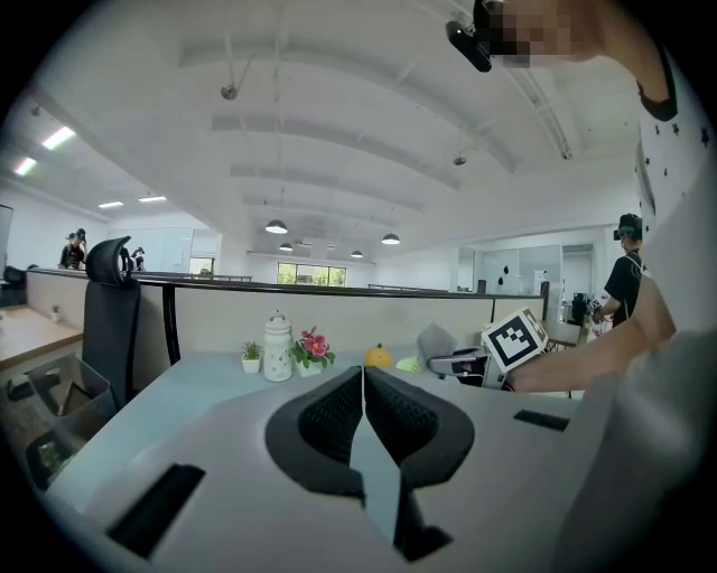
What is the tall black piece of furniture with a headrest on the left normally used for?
It is normally used for sitting on, such as when working at a desk.
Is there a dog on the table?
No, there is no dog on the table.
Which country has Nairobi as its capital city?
Nairobi is the capital city of Kenya.
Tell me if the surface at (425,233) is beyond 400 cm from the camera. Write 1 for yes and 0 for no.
1
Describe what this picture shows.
A gripper's dark jaws point toward a light blue table holding potted plants, a white canister and a small orange pumpkin-like object, in a white-ceilinged office with several people around.
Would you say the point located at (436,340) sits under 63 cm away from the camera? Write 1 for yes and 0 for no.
1
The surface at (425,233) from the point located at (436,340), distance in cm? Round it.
539 cm
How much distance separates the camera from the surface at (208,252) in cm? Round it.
369 cm
